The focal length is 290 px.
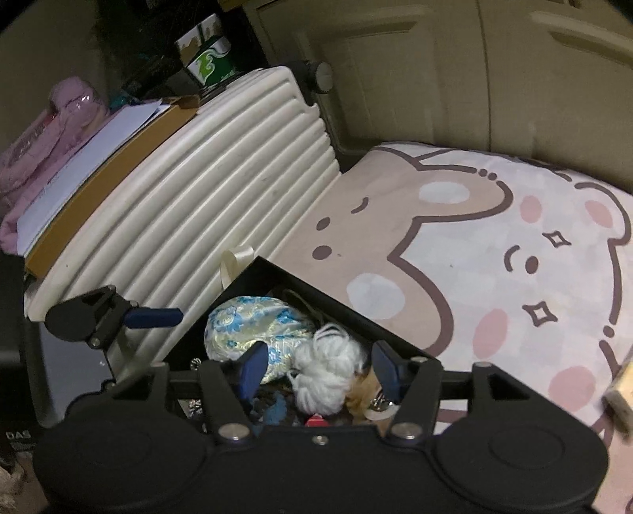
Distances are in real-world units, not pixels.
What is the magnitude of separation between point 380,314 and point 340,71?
15.29 inches

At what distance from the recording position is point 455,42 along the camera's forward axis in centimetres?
26.6

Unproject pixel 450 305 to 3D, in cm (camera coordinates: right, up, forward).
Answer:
(11.7, -3.0, 25.4)

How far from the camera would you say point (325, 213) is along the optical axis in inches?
15.71

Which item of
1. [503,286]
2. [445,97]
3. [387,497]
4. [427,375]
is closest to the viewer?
[387,497]

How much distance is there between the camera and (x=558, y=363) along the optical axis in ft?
0.59

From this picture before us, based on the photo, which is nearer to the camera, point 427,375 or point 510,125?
point 427,375

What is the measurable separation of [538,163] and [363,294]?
324 millimetres

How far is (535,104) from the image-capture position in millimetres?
266

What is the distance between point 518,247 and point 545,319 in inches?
3.41

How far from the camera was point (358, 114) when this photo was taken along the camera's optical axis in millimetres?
453

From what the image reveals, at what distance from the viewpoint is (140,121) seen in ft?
0.73

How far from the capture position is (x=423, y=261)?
0.964 ft

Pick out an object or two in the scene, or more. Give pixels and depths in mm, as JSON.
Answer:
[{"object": "white yarn ball", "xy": [330, 374], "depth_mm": 210}]

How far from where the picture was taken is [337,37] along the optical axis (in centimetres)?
34.3

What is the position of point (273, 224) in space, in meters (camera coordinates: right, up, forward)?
(-0.065, 0.063, 0.373)

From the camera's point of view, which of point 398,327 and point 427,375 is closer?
point 427,375

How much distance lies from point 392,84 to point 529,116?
0.692ft
